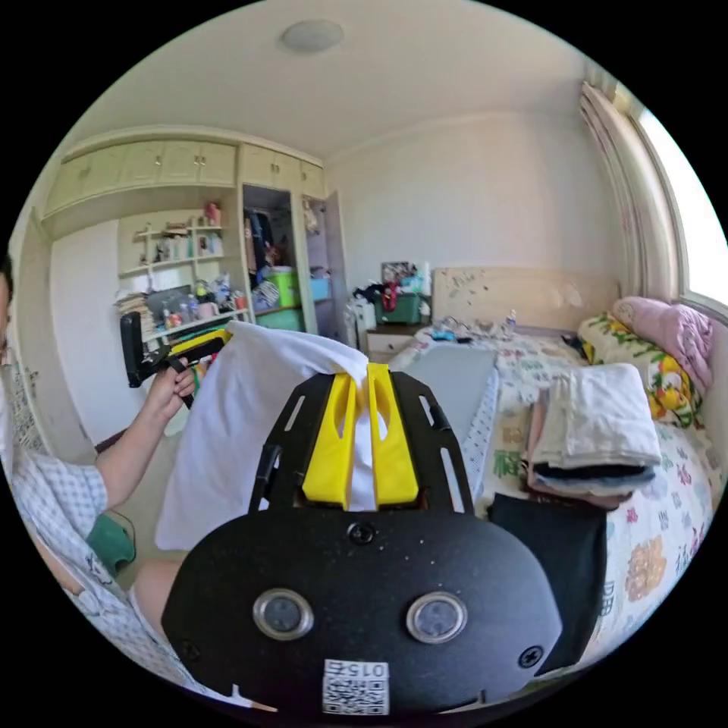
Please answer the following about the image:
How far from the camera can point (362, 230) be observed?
3218 mm

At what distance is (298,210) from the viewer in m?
2.920

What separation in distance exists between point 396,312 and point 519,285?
1768mm

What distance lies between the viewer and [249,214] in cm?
248.0

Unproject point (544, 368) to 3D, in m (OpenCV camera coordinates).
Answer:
(1.376, -0.035, 1.316)

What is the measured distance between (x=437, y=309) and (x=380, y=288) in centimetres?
89.5

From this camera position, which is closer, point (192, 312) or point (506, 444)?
point (506, 444)

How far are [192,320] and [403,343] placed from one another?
2748mm

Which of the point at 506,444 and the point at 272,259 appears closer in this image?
the point at 506,444

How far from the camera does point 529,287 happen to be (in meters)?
2.211

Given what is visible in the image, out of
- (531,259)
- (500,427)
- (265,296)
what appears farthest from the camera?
(265,296)

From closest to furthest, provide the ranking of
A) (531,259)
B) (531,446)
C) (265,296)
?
(531,446) → (531,259) → (265,296)

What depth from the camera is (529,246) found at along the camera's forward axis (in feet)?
6.765

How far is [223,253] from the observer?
266.9cm

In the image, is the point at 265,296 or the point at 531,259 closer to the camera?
the point at 531,259

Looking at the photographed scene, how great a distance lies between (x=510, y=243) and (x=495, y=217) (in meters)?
0.418

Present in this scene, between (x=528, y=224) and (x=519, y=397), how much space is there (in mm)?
2662

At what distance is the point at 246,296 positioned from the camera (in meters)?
2.694

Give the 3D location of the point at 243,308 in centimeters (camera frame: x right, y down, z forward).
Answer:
(-175.1, -91.8, 271.1)

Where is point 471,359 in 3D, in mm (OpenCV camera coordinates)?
(870, -113, 1653)

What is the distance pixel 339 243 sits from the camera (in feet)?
11.374

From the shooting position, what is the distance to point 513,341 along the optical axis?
6.591 ft

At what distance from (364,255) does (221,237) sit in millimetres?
2427
